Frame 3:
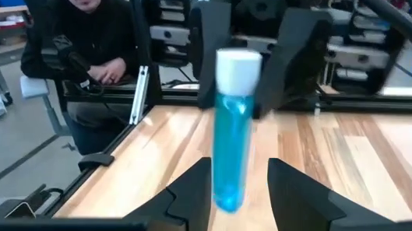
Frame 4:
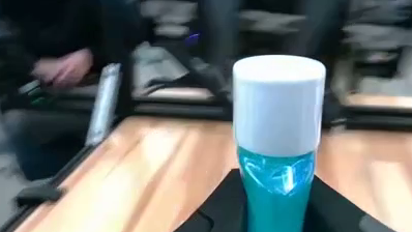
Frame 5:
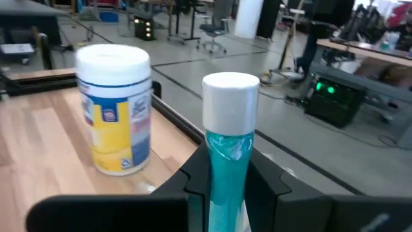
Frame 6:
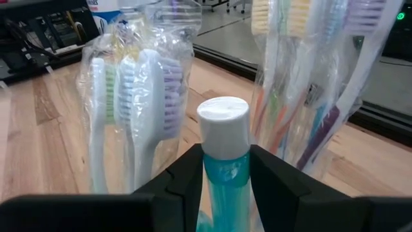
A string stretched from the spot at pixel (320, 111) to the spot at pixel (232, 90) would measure 270 millimetres.
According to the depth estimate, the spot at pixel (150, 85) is 91 millimetres from the camera.
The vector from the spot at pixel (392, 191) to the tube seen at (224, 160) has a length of 209 millimetres.
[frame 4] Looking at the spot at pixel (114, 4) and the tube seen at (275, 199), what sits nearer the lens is the tube seen at (275, 199).
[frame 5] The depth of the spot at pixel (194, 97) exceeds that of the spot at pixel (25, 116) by 2224 millimetres.
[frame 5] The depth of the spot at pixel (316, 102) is 2655 millimetres.
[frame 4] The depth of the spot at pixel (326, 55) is 193 millimetres.
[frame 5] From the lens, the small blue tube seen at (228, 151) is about 85 millimetres away.
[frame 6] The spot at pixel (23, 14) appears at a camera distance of 842 millimetres.
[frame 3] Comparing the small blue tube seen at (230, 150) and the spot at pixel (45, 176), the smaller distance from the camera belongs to the small blue tube seen at (230, 150).
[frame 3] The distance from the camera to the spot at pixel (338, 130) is 522 millimetres.
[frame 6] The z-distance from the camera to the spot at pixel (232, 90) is 382 millimetres.
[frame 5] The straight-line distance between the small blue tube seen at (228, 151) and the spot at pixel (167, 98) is 2555 millimetres.
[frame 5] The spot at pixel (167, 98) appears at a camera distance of 2582 millimetres.
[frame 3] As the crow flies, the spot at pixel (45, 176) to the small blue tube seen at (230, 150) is 2074 millimetres.
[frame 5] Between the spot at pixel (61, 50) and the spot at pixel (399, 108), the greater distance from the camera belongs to the spot at pixel (61, 50).
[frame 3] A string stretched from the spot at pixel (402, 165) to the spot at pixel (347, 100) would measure 230 millimetres.
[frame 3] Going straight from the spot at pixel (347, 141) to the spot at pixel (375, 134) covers 75 millimetres.
